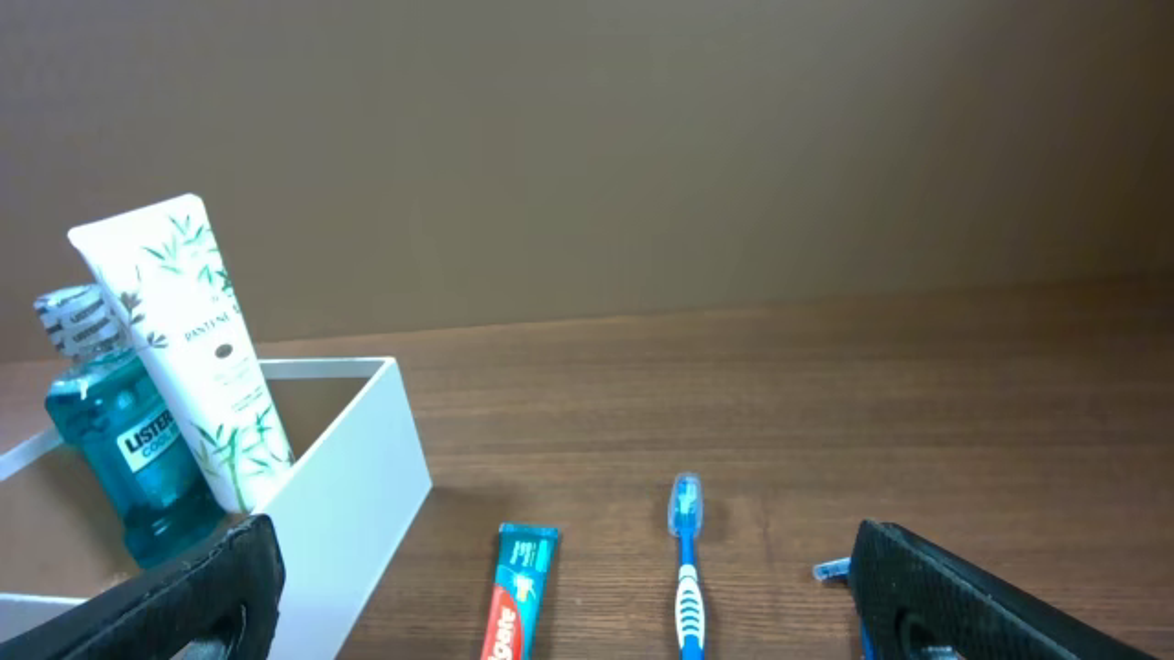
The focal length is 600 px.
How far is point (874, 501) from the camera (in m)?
0.347
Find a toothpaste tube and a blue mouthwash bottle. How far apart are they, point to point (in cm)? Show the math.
Toothpaste tube: at (527, 541), depth ≈ 33.6 cm
Blue mouthwash bottle: at (103, 402), depth ≈ 31.4 cm
Difference in the image plane ≈ 23.9 cm
Depth difference = 33.6 − 31.4 = 2.2 cm
Straight-line distance = √(difference in the image plane² + depth difference²) = √(23.9² + 2.2²) = 24.0 cm
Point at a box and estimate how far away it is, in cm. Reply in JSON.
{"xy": [349, 501], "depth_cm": 30.8}
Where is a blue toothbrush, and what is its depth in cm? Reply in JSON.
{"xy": [686, 510], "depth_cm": 33.2}
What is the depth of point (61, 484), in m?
0.337
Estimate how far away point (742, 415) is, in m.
0.439
